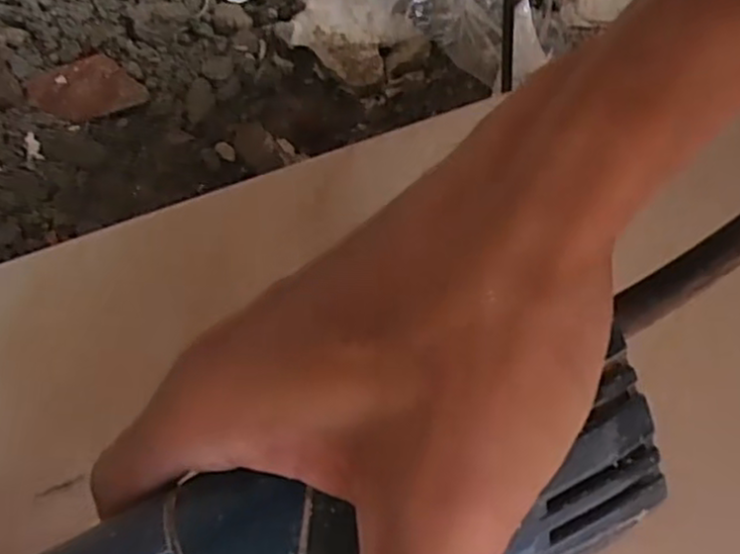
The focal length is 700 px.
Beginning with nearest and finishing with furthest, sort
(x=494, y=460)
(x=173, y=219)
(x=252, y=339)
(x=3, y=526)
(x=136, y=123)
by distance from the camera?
(x=494, y=460)
(x=252, y=339)
(x=3, y=526)
(x=173, y=219)
(x=136, y=123)

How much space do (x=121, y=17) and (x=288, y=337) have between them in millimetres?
335

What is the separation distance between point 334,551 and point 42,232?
0.920ft

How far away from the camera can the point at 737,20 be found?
0.534ft

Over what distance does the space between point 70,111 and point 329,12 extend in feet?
0.505

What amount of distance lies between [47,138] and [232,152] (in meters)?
0.099

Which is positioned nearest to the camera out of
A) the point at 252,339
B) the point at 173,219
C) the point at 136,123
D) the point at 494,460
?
the point at 494,460

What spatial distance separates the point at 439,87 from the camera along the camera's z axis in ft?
1.313

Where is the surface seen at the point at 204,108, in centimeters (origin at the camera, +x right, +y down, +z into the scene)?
(-9.3, -9.5, 39.7)

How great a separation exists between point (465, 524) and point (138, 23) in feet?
1.212

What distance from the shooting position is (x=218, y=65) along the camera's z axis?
0.402 m

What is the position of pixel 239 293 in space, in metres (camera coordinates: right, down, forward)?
(-0.051, 0.006, 0.275)

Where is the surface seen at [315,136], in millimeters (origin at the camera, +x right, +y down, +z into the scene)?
(-31, -81, 403)

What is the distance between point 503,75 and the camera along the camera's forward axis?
40.3 centimetres

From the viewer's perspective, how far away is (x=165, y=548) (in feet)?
0.503

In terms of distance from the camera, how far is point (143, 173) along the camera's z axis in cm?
38.6

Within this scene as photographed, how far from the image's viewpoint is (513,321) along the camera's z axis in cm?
13.4

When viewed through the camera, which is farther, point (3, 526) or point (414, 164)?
point (414, 164)

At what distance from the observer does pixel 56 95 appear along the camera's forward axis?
389 millimetres

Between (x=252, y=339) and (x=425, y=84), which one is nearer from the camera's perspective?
(x=252, y=339)

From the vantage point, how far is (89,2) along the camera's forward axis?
1.347 ft

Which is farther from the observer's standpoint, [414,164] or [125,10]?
[125,10]

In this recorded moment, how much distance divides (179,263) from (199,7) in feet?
0.659
